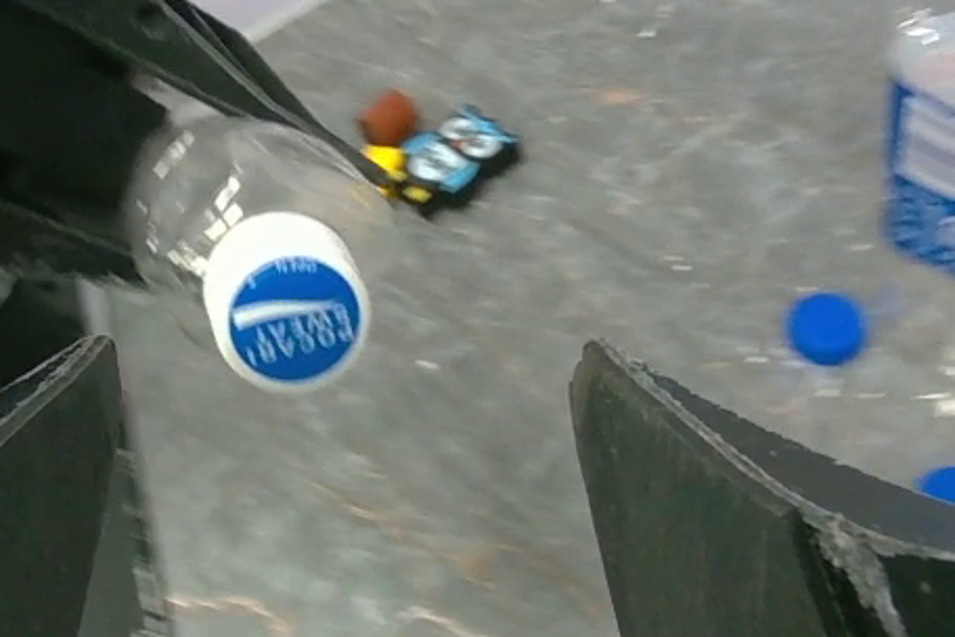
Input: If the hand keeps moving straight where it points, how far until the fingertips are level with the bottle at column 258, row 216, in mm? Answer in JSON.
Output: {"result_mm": 35}
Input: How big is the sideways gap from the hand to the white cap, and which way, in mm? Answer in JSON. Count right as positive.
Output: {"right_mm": -11}
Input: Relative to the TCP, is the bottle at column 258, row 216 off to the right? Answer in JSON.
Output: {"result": false}
